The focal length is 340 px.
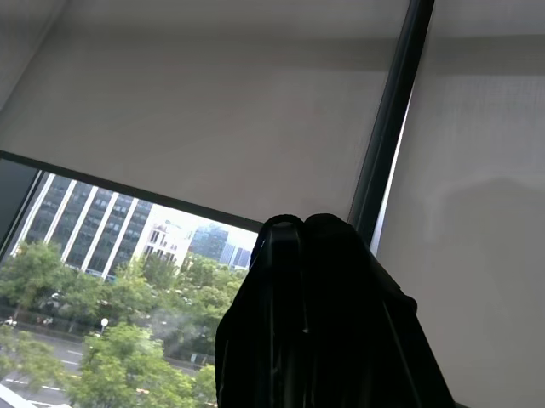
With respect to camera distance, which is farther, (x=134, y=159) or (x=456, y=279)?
(x=134, y=159)

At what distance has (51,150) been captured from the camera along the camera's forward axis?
84.3cm

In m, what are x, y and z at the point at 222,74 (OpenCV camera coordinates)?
(-0.105, -0.302, 0.778)

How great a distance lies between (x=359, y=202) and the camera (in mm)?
604

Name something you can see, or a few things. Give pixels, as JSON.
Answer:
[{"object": "black pouch", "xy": [333, 341]}]

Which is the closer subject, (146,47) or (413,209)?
(413,209)

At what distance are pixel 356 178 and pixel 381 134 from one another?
9.3cm

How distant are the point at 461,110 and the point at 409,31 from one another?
19.5 centimetres

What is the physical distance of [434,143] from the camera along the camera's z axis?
0.59m

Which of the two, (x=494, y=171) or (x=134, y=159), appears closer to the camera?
(x=494, y=171)

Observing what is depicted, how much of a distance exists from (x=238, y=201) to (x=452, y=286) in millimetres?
410

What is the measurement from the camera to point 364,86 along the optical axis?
68.7 centimetres

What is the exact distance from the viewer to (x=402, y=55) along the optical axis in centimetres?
65.1

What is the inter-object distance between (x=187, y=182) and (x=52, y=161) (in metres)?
0.39

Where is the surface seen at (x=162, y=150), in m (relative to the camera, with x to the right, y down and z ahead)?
(-0.242, -0.124, 0.769)

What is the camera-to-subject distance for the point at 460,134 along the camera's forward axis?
1.923ft

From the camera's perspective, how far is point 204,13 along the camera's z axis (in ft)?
2.70

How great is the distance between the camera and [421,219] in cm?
57.3
